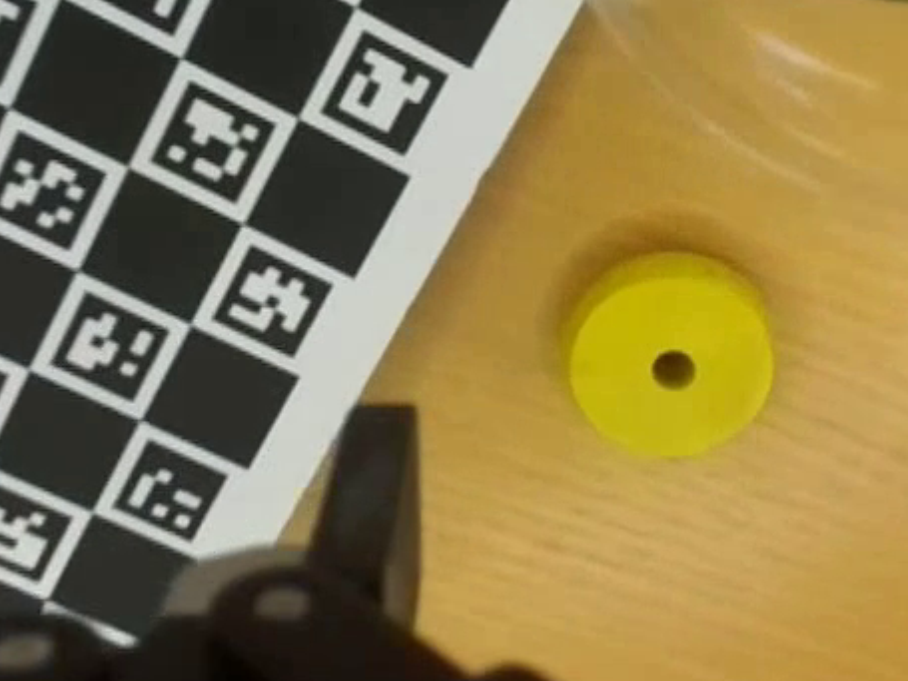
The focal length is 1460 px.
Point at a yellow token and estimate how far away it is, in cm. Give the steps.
Location: (669, 334)
Endpoints: (567, 355), (771, 355)
Size in the image = 771 - 567 = 204 px
Physical size ~ 3.5 cm
Distance = focal length * physical size / size in the image = 1460 * 3.5 / 204 = 25.0 cm
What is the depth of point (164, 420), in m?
0.247
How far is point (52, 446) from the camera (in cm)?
24.8
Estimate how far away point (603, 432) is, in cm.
25.4
